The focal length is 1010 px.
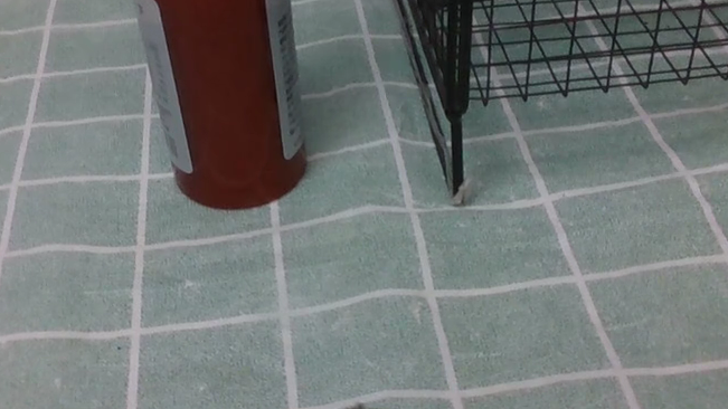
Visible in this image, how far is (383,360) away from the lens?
30.5 centimetres

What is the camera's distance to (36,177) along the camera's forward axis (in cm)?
38.1

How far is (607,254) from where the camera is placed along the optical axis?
0.337 meters

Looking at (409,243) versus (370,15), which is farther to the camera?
(370,15)

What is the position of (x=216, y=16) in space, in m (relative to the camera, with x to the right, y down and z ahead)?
(-0.046, -0.058, 0.312)

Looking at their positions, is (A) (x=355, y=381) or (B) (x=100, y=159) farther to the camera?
(B) (x=100, y=159)

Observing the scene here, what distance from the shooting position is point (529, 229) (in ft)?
1.145

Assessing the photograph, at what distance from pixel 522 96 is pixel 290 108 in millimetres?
105

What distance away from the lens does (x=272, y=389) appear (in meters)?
0.300

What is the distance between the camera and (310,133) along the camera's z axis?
395 mm

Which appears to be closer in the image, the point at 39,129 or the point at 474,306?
the point at 474,306

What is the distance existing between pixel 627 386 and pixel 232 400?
0.379ft

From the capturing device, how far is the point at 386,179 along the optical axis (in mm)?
371

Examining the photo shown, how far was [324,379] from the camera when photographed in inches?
11.87

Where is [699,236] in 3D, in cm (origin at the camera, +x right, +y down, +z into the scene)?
(11.1, 1.1, 34.1)

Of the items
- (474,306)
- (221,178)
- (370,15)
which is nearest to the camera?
(474,306)

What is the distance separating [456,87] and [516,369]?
9.4cm

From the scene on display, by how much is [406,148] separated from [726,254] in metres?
0.119

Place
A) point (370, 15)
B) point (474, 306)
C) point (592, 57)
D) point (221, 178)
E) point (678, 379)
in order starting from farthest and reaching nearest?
point (370, 15)
point (592, 57)
point (221, 178)
point (474, 306)
point (678, 379)

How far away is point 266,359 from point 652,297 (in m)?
0.122

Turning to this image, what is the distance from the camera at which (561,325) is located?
0.314 m

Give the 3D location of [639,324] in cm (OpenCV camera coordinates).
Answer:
(8.4, 3.7, 31.4)

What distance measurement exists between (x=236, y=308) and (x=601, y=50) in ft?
0.650
